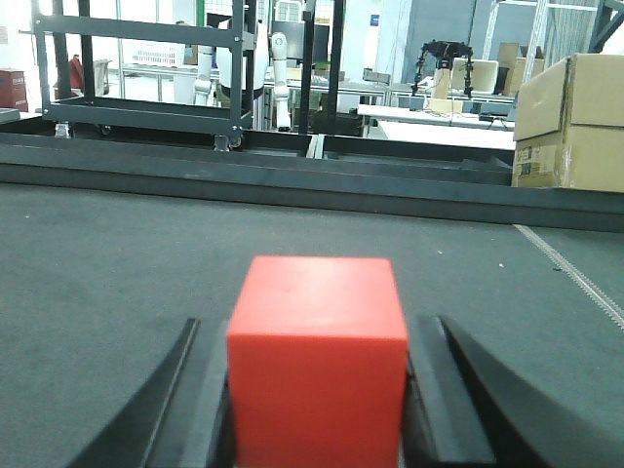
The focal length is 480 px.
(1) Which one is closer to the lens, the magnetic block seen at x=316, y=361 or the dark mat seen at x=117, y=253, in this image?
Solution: It's the magnetic block.
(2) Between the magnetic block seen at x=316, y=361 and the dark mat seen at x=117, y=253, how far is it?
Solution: They're about 27.8 inches apart.
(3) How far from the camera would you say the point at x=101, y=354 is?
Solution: 19.8 inches or so.
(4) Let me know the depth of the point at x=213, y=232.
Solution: Depth: 32.7 inches.
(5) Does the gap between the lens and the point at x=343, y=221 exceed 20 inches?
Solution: yes
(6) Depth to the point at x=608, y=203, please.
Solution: About 37.3 inches.
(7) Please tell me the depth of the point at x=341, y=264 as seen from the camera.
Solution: The point at x=341, y=264 sits about 4.3 inches away.
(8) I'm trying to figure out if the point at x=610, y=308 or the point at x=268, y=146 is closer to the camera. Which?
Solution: The point at x=610, y=308 is nearer.
